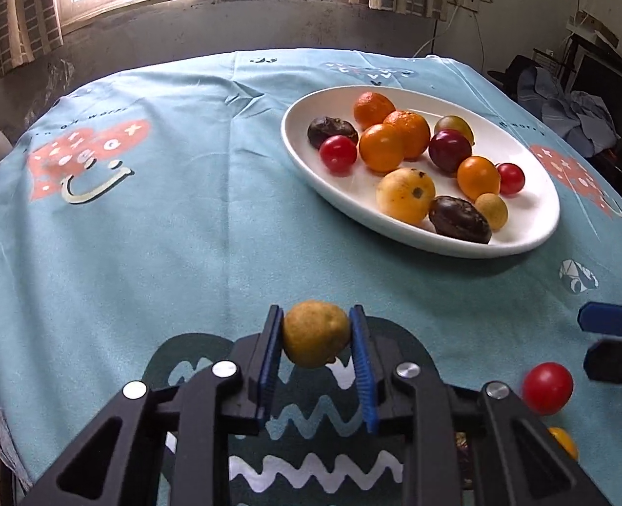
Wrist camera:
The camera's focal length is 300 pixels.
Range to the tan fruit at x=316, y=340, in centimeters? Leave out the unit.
10.5

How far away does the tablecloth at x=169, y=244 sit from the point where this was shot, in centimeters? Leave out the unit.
17.6

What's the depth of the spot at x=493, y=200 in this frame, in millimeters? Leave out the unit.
188

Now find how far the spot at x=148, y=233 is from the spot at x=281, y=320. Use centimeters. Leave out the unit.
12.3

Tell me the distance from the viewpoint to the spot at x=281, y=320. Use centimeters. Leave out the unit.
11.3

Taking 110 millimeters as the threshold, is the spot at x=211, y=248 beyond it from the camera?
yes

